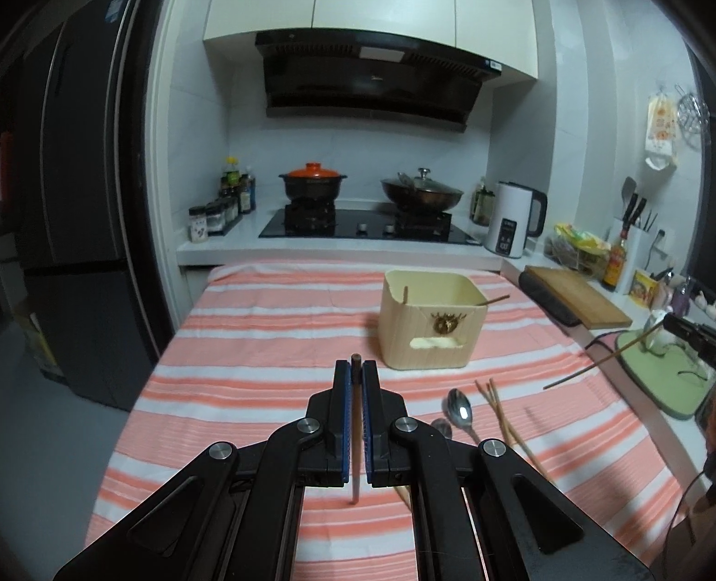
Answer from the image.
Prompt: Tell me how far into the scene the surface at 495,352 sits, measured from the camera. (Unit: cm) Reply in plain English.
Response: From the lens, the surface at 495,352 is about 50.3 cm away.

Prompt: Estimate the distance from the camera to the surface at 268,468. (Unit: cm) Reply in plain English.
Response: Seen from the camera, the surface at 268,468 lies at a depth of 5.7 cm.

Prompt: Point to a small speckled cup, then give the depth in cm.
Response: I can't see the small speckled cup here.

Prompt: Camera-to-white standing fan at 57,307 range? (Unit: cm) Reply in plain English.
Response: No white standing fan in view, so I can't say.

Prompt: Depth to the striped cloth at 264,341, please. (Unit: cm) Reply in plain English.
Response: In this image, the depth of the striped cloth at 264,341 is roughly 49.0 cm.

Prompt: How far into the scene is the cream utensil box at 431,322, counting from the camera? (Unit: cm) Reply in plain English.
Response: The cream utensil box at 431,322 has a depth from the camera of 41.3 cm.

